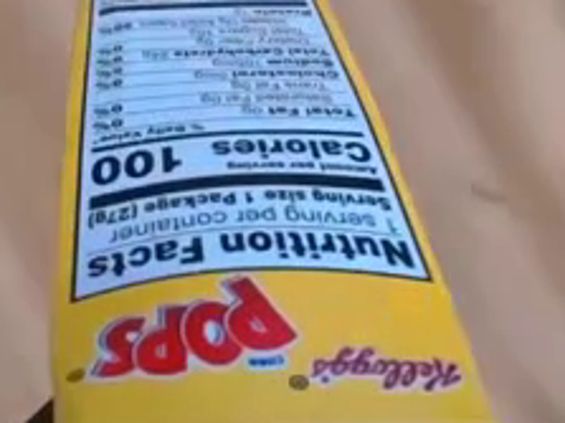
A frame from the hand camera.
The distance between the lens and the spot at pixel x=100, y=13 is 12.6 centimeters.
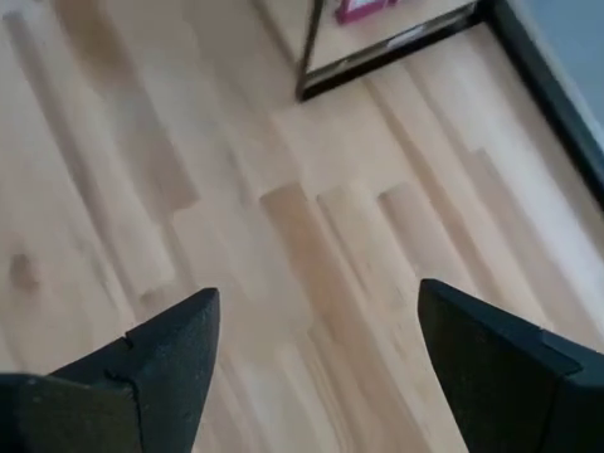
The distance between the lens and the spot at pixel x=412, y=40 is 38.9 centimeters.
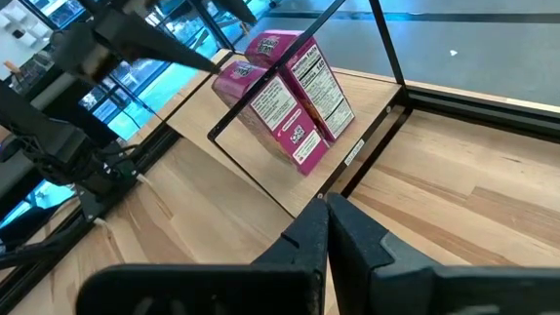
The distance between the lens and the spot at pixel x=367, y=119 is 35.5 centimeters.
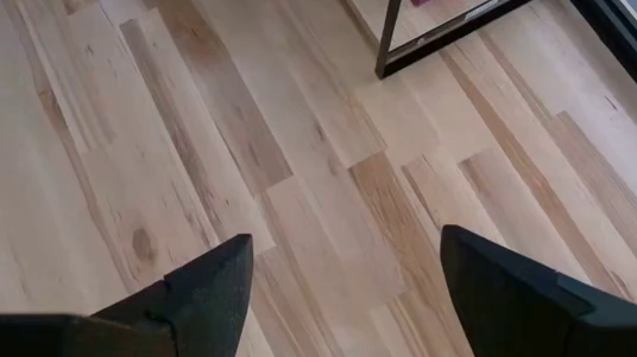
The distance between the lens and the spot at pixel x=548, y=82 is 36.2 centimeters.
